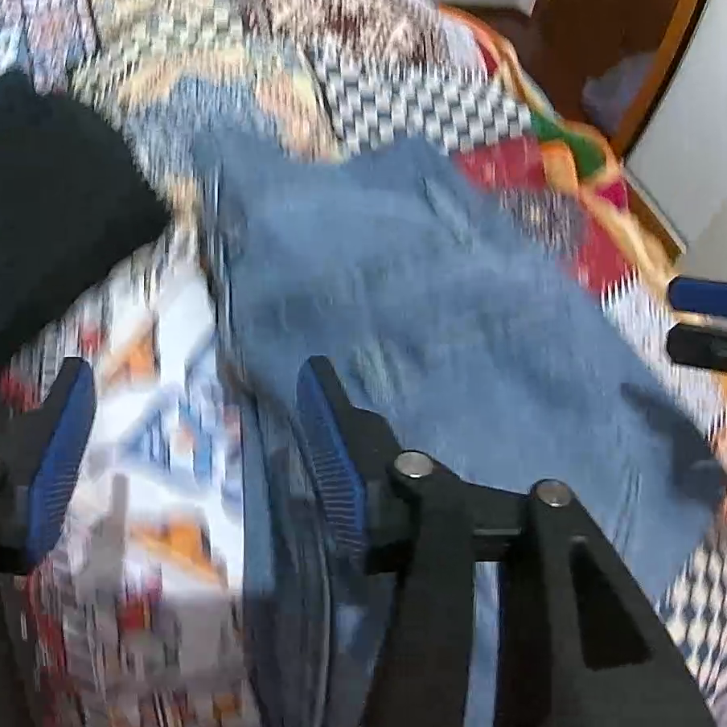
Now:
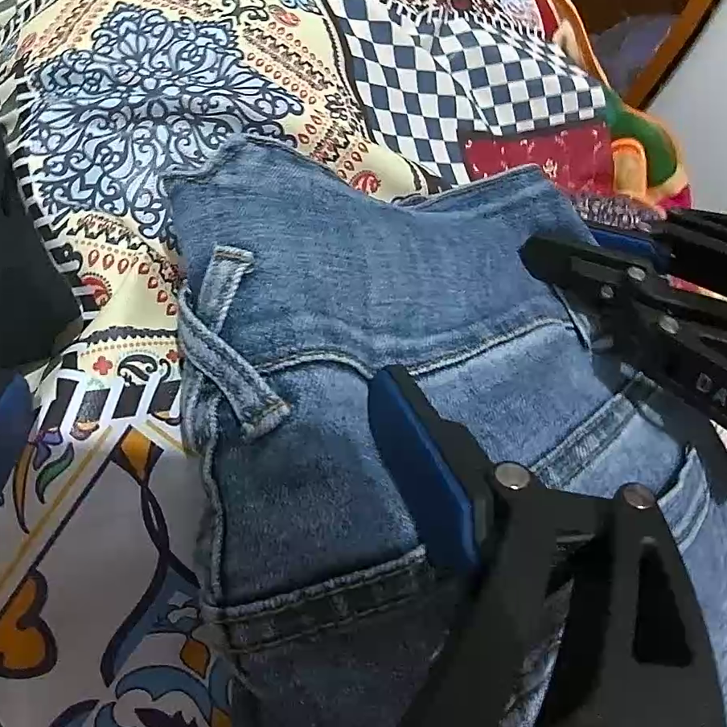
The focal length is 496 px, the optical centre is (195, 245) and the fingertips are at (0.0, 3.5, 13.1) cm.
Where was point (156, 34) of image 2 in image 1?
[206, 94]
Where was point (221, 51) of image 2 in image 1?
[245, 103]
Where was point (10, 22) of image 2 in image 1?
[108, 86]
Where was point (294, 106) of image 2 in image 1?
[289, 133]
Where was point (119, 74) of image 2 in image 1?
[186, 116]
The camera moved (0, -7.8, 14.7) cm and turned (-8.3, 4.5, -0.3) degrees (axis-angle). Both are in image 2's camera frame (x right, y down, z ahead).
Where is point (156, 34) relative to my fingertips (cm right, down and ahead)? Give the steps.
Same point in image 1: (206, 94)
Lens distortion: too large to triangulate
Estimated depth ≈ 21.7 cm
Right of the camera ≈ -1.8 cm
Down from the camera ≈ -9.9 cm
From the fingertips = (right, down, depth) - fingertips = (-1.8, -9.9, 21.7) - (0.0, 3.5, 13.1) = (-1.8, -13.4, 8.6) cm
If I closed now, would that point be between the fingertips? no
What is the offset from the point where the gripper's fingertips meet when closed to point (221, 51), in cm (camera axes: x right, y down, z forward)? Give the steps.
Same point in image 1: (245, 103)
Lens distortion: too large to triangulate
Estimated depth ≈ 21.9 cm
Right of the camera ≈ 1.2 cm
Down from the camera ≈ -9.1 cm
From the fingertips = (right, down, depth) - fingertips = (1.2, -9.1, 21.9) - (0.0, 3.5, 13.1) = (1.2, -12.6, 8.8) cm
If I closed now, would that point be between the fingertips? no
